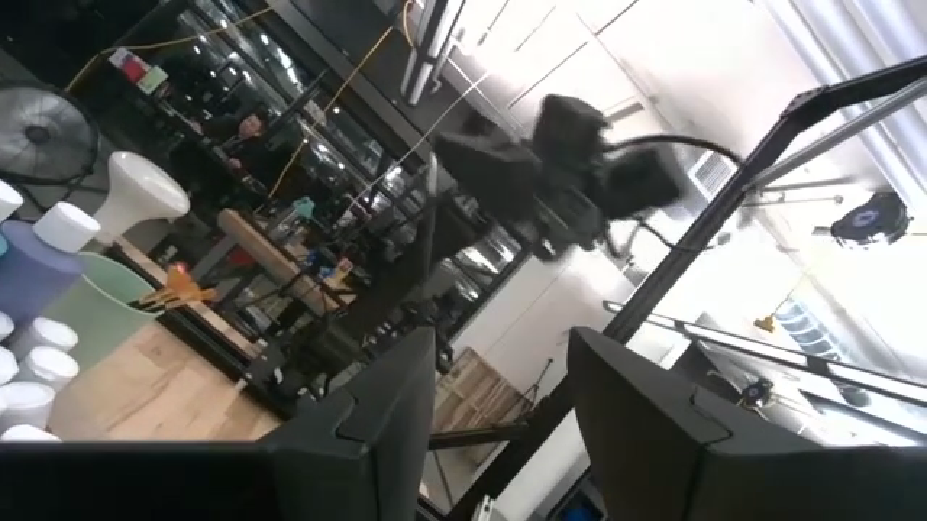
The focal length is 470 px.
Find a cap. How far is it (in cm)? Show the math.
Pixel: (65, 229)
Endpoints: (49, 245), (83, 211)
Apparent size = sqrt((83 - 49)^2 + (245 - 211)^2) = 48 px
True size ≈ 2.9 cm
Distance from the camera = focal length * true size / apparent size = 470 * 2.9 / 48 = 28.4 cm
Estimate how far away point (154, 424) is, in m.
0.471
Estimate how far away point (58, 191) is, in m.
2.878
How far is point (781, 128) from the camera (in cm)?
82.9
